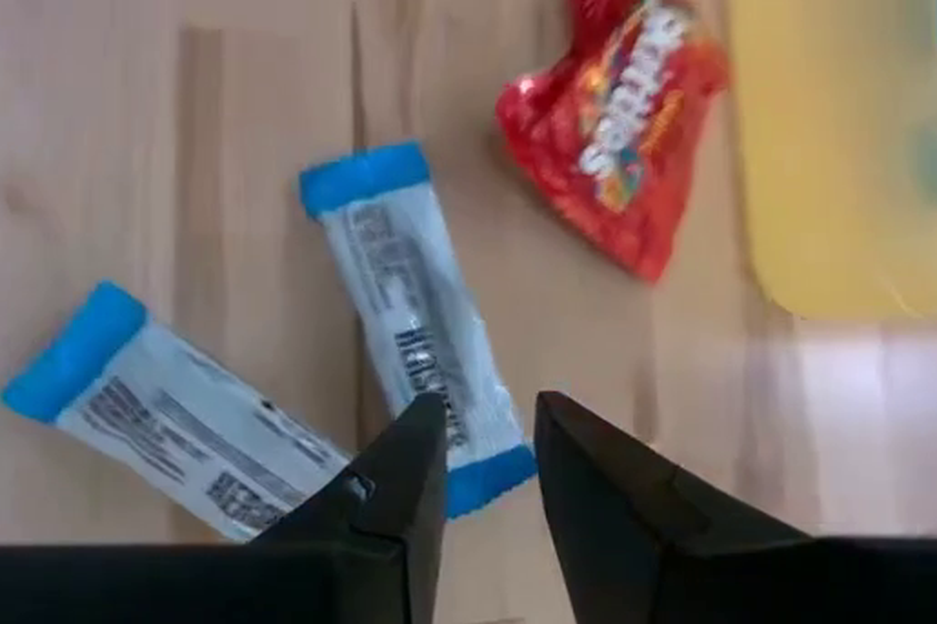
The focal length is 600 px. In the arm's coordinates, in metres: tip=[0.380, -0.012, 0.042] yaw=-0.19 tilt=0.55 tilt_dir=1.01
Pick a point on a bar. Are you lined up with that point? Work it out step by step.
Bar: pixel (413, 328)
Where the gripper would land: (462, 421)
Error right in the image ≈ -0.012 m
Error up in the image ≈ 0.022 m
Image right, in the arm's axes = (cos(yaw), sin(yaw)) = (cos(-0.19), sin(-0.19)) = (0.982, -0.189)
Image up, in the arm's axes = (-sin(yaw), cos(yaw)) = (0.189, 0.982)
Move = error right × image right + error up × image up = -0.012 × (0.982, -0.189) + 0.022 × (0.189, 0.982) = (-0.008, 0.024) m
Goal = tip + move = (0.380, -0.012) + (-0.008, 0.024) = (0.372, 0.012) m
Distance to move = √((-0.008)² + 0.024²) = 0.025 m
Lined up (within 0.02 m)? 0.025 ≥ 0.02, so no
